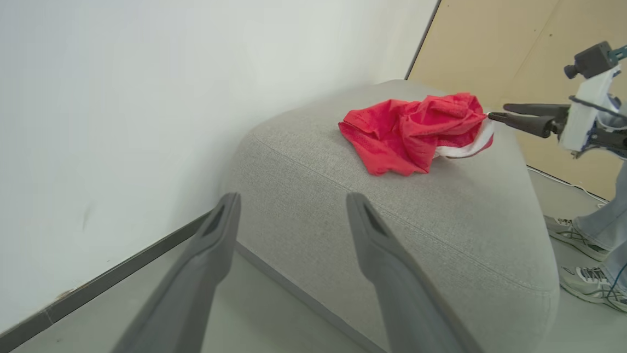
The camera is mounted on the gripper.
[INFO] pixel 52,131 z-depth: 29.2 cm.
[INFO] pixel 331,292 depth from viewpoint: 44.3 cm.
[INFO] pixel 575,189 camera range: 159.8 cm.
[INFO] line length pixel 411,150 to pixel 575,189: 185.0 cm.
